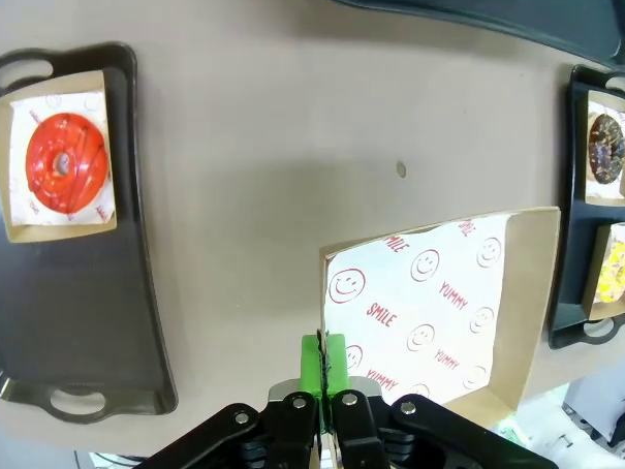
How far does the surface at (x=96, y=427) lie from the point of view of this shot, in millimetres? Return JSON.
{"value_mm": 388}

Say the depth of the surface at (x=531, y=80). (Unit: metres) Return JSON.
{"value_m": 0.370}

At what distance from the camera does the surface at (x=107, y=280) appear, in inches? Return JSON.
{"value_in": 13.7}

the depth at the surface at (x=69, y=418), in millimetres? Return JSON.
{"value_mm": 347}

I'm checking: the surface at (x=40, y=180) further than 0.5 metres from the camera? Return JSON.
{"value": false}

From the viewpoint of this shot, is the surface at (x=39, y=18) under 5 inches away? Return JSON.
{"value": false}

